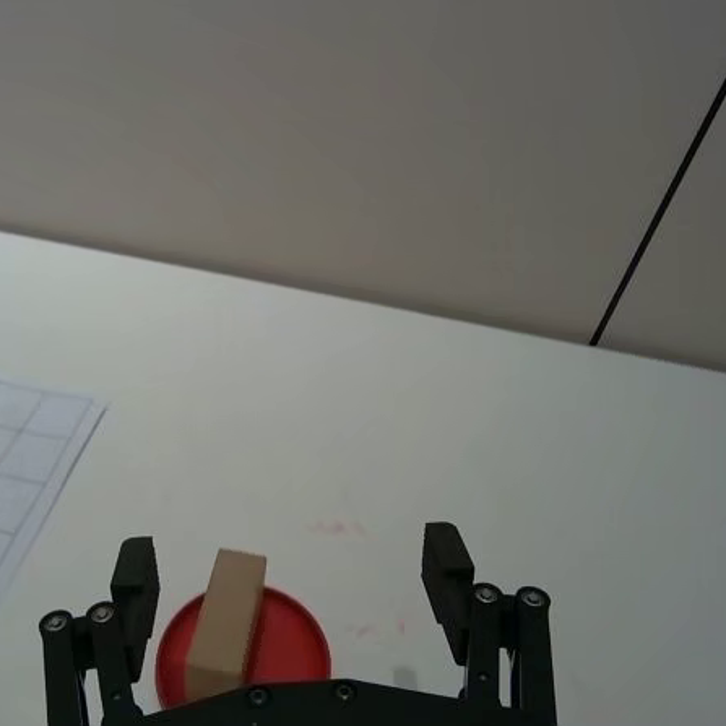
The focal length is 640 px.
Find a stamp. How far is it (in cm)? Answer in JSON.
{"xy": [229, 619], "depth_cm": 21.0}
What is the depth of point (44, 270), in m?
0.406
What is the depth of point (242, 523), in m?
0.301
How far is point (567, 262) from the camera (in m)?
0.372
